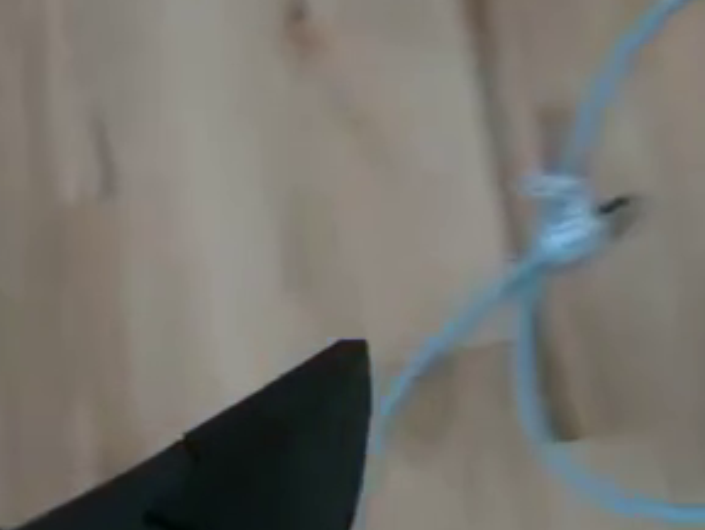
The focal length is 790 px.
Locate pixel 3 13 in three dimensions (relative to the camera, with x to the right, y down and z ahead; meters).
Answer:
(-0.112, -0.082, 0.276)

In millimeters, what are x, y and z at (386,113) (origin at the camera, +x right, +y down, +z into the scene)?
(11, -46, 240)

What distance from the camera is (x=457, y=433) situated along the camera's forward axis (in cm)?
22.7

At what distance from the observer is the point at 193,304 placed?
0.822 ft

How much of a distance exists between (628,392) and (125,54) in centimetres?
18.7

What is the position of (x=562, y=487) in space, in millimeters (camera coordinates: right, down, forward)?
(59, 62, 218)

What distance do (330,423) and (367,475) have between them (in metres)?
0.15

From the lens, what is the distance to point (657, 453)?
0.697ft

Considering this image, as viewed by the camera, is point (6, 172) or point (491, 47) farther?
point (6, 172)

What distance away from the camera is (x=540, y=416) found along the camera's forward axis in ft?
0.73

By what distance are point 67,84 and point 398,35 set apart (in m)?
0.11

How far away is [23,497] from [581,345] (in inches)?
6.81

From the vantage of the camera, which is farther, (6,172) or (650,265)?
(6,172)

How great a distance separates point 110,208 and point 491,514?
14.8 cm

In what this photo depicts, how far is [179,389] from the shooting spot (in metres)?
0.25

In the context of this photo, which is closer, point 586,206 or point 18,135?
point 586,206

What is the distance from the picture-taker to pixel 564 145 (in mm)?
226

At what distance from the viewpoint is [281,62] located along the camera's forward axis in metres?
0.25

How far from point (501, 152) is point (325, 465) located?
16.3 cm

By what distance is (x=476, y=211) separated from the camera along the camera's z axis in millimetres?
231

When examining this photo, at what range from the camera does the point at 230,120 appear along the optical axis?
253mm
